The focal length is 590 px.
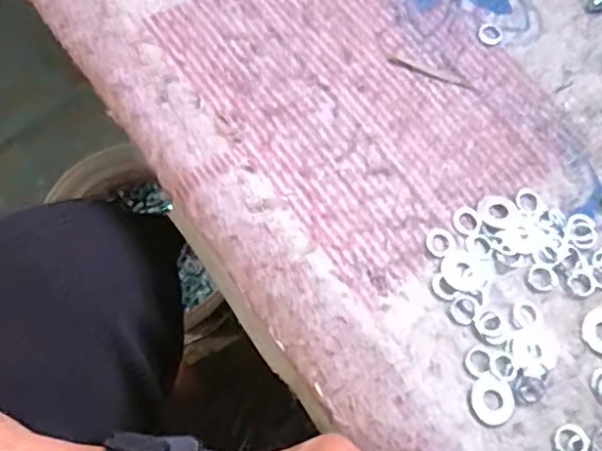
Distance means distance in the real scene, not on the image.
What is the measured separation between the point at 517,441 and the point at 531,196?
0.13m

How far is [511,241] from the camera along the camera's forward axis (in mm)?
312

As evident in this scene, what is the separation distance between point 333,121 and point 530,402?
171mm

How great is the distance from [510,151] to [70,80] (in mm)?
701

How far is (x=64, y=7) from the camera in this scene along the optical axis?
32.6 cm

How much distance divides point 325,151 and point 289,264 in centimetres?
6.8

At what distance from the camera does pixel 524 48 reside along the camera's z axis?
1.160ft

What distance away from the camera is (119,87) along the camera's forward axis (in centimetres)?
31.0

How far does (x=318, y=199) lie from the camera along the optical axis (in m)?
0.30

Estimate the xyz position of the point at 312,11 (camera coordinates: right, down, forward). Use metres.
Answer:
(0.007, -0.129, 0.351)

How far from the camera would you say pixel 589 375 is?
293 millimetres

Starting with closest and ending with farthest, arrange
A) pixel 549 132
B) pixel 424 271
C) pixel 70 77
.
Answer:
pixel 424 271
pixel 549 132
pixel 70 77

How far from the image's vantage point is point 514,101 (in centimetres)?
34.2

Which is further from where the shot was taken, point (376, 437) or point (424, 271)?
point (424, 271)

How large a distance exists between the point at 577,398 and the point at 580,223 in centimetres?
9.2

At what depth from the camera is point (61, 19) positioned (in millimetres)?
324

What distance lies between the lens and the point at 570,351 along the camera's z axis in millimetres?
296

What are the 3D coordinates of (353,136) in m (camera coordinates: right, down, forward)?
(0.028, -0.049, 0.319)

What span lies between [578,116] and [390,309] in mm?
165

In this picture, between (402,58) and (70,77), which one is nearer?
(402,58)

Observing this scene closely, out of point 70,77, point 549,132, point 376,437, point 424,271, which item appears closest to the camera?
point 376,437

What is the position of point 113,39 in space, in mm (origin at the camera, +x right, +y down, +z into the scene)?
(-103, -102, 318)
